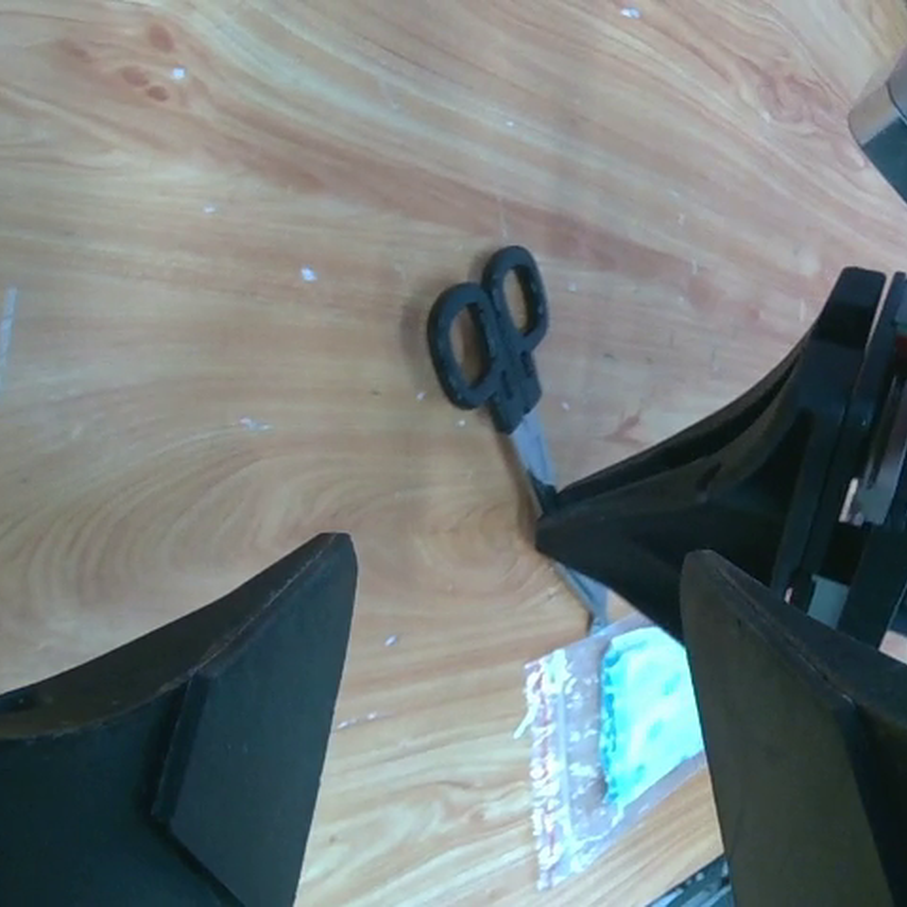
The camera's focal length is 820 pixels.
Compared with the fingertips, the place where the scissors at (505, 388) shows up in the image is higher.
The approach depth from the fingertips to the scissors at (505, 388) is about 0.091 metres.
